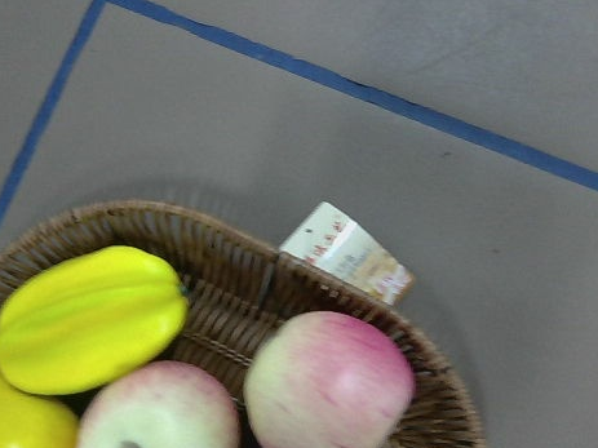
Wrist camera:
I want to know how far the spot at 515,444 is from the camera. Round it.
0.34 metres
I want to know how far the spot at 566,446 is from the camera. Round it.
0.34 metres
I want to know how far the spot at 25,425 is from the camera. Round it.
0.28 metres
